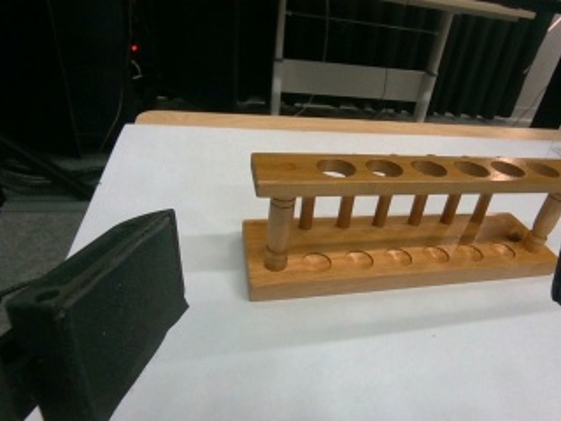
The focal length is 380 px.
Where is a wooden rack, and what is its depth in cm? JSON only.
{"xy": [347, 253], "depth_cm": 26.6}
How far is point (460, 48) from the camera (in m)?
2.310
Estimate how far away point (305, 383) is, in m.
0.197
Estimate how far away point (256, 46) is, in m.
2.118
